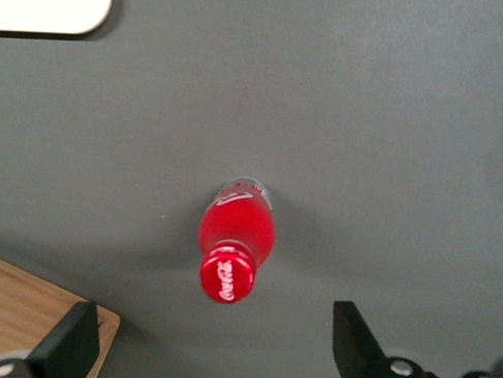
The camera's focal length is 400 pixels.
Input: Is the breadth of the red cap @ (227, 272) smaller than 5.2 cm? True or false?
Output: True
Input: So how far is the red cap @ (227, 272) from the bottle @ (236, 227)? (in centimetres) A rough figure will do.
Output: The Euclidean distance from the red cap @ (227, 272) to the bottle @ (236, 227) measures 4 cm.
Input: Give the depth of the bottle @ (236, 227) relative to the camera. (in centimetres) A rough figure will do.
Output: Looking through the camera, the bottle @ (236, 227) is about 23 cm away.
